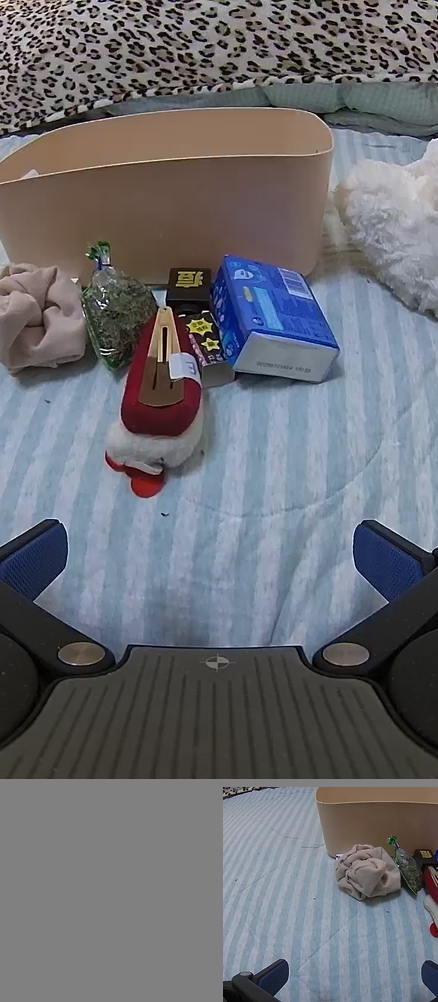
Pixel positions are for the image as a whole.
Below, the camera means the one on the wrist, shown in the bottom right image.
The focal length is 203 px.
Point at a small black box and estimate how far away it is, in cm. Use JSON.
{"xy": [423, 856], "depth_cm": 33.0}
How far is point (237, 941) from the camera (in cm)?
25.1
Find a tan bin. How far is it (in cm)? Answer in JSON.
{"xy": [393, 817], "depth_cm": 29.5}
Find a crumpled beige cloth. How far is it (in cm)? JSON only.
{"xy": [366, 871], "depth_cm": 25.0}
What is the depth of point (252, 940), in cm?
25.4
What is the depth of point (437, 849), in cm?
35.5
